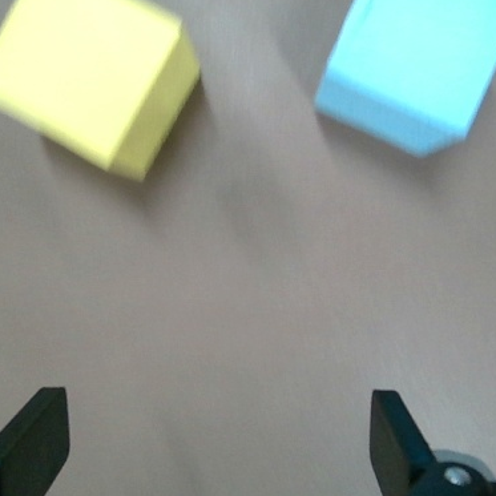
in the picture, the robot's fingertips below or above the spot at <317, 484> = above
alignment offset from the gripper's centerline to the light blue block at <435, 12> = right by 80 millimetres, up by 141 millimetres
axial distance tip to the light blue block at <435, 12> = 43 millimetres
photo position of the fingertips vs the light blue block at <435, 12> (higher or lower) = lower
